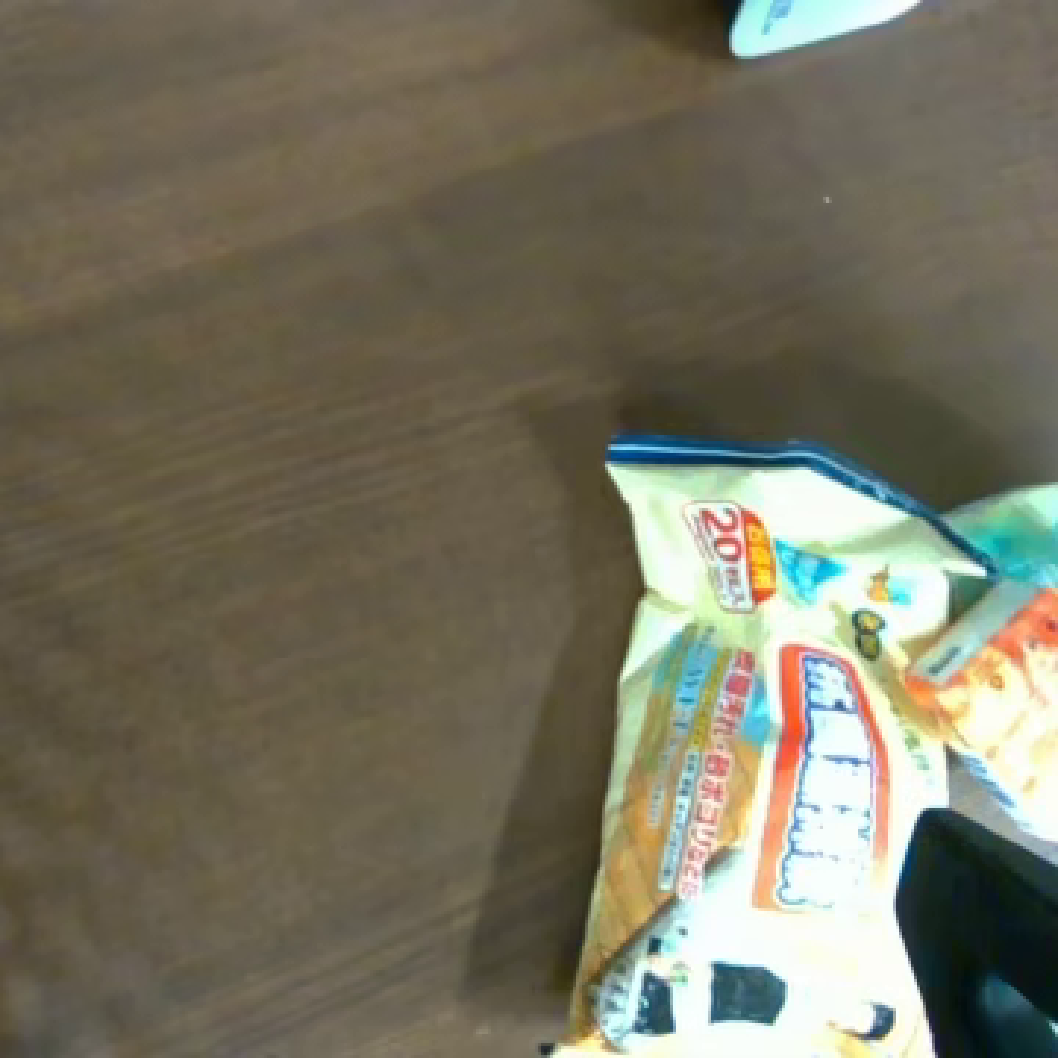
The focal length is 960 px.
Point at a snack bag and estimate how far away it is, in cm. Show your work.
Location: (777, 777)
Opposite edges: (619, 744), (941, 769)
Span in the image = sqrt((941 - 619)^2 + (769 - 744)^2) = 323 px
Actual span: about 10.7 cm
Depth = focal length * actual span / span in the image = 960 * 10.7 / 323 = 31.8 cm
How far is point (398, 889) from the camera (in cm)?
33.7
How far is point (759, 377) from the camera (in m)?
0.37
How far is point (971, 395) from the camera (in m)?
0.37
